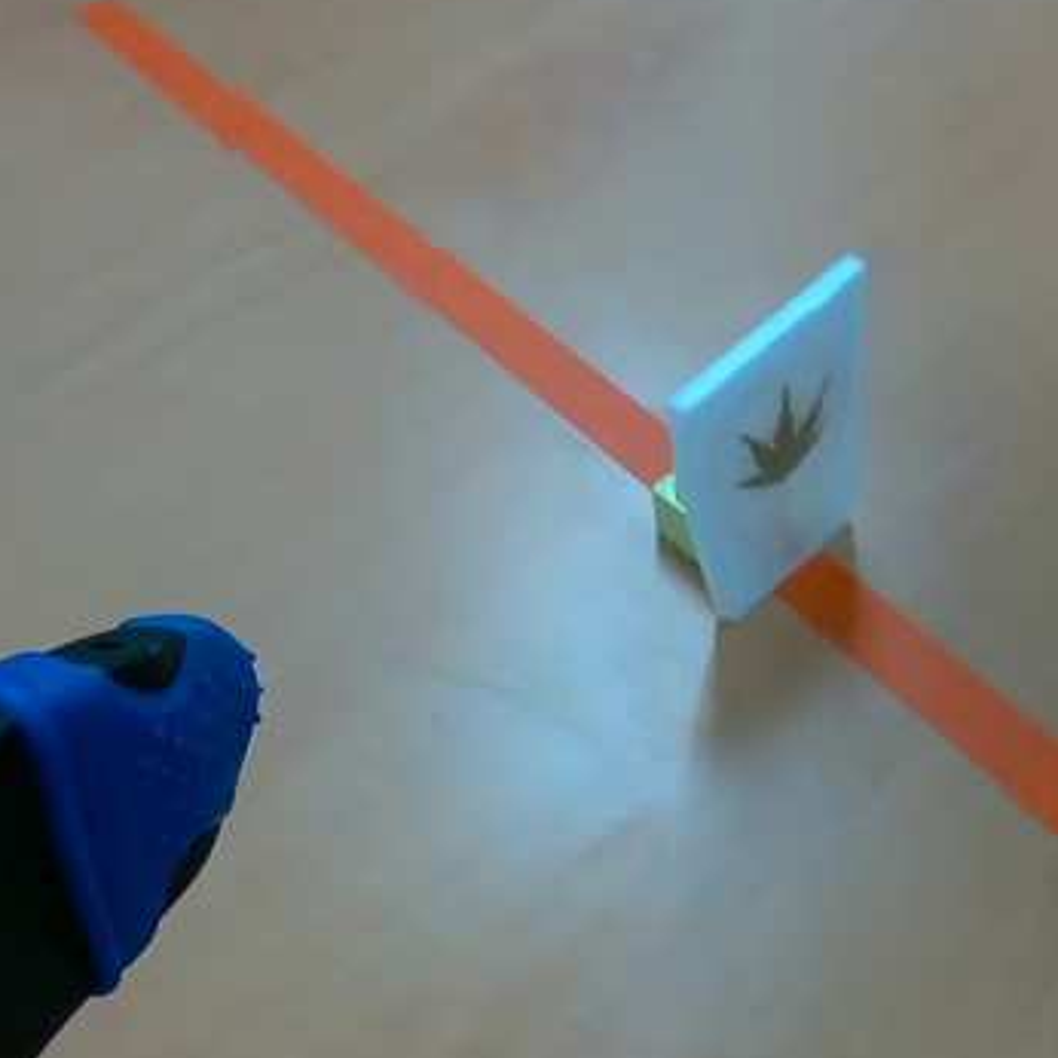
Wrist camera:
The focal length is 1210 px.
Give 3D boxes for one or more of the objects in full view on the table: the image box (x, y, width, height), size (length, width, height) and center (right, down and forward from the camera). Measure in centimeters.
- white square tile: [670, 257, 195, 364], [5.5, 1.9, 8.2], [5.9, -1.3, 28.5] cm

